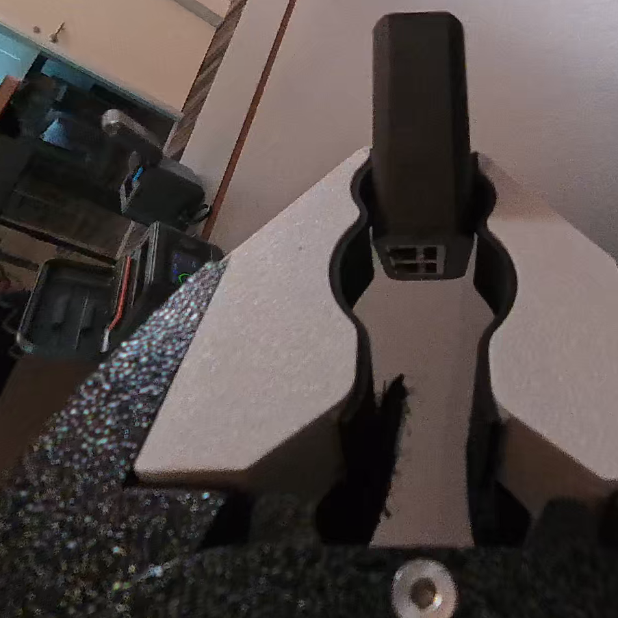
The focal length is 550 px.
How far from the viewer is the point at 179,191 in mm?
477

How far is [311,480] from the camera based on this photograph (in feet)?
0.251

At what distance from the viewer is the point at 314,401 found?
76 mm

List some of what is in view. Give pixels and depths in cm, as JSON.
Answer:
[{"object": "small black switch", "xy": [419, 124], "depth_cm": 10.7}]

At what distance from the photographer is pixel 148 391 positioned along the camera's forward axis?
8.1cm

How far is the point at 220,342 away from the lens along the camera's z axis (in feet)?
0.281

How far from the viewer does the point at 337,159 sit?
30.3cm

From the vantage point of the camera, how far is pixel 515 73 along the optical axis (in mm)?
197

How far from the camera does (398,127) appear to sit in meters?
0.108

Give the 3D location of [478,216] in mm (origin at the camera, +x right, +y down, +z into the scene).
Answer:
(36, -20, 110)
